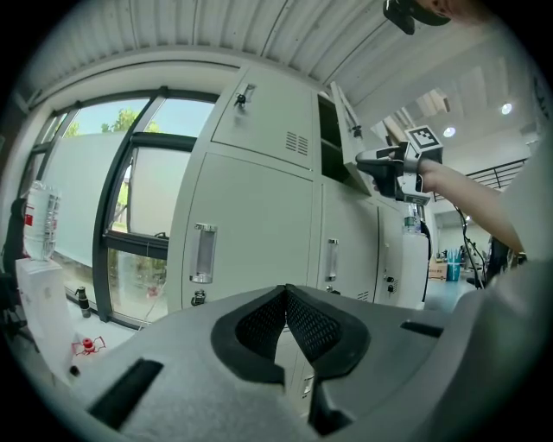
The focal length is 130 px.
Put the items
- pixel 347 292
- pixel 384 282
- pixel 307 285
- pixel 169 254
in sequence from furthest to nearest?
pixel 384 282 → pixel 347 292 → pixel 307 285 → pixel 169 254

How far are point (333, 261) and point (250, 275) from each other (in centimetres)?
21.5

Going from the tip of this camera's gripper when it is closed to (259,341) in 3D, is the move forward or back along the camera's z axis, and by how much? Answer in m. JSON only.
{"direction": "back", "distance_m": 0.042}

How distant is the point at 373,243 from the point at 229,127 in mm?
561

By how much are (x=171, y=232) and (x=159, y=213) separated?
40.73 inches

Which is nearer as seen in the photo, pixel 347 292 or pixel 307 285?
pixel 307 285

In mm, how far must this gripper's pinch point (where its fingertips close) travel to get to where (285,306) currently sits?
22

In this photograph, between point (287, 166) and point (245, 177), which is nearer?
point (245, 177)

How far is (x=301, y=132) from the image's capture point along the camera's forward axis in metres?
0.337

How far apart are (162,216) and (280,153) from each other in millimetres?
1129

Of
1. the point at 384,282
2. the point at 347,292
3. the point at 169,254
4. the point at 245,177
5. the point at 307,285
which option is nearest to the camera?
the point at 169,254

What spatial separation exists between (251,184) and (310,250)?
0.200 metres

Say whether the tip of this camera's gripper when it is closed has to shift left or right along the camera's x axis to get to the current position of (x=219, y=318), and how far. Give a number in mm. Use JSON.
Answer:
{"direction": "left", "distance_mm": 43}

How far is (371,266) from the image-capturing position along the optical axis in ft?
1.262

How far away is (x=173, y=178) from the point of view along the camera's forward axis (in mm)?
877

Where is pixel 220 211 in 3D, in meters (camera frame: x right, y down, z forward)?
(-0.112, -0.019, 0.235)

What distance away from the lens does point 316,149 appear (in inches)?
13.79

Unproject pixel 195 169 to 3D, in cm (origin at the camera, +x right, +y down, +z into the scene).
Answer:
(-16.6, -10.3, 22.3)

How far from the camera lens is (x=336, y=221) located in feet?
1.116

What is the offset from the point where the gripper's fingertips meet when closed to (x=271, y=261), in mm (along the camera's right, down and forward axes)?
(-24, 29, 151)

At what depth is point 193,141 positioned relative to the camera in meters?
0.844

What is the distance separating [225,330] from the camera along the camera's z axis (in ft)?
0.164

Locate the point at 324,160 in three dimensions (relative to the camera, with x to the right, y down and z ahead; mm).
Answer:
(178, -244, 478)

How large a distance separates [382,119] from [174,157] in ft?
7.222

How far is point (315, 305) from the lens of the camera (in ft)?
0.248

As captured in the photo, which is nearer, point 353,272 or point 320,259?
point 320,259

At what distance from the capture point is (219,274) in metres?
0.220
